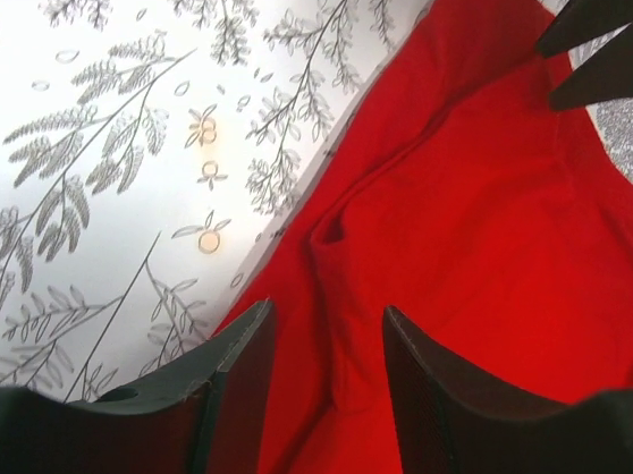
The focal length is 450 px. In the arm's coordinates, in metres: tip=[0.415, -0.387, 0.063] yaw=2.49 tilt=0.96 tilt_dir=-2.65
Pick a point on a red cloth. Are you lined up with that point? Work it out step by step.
Red cloth: pixel (472, 209)
Going straight down, the gripper lands at: (281, 300)
Error right in the picture ≈ 0.103 m
Error up in the picture ≈ 0.041 m
Picture right, in the arm's axes = (cos(yaw), sin(yaw)) = (cos(2.49), sin(2.49)) = (-0.795, 0.606)
Picture up, in the arm's axes = (-sin(yaw), cos(yaw)) = (-0.606, -0.795)
Move = error right × picture right + error up × picture up = 0.103 × (-0.795, 0.606) + 0.041 × (-0.606, -0.795) = (-0.107, 0.030) m
Target = tip + move = (0.415, -0.387) + (-0.107, 0.030) = (0.308, -0.357) m
Distance to move = √((-0.107)² + 0.030²) = 0.111 m
Lined up (within 0.02 m)? 0.111 ≥ 0.02, so no
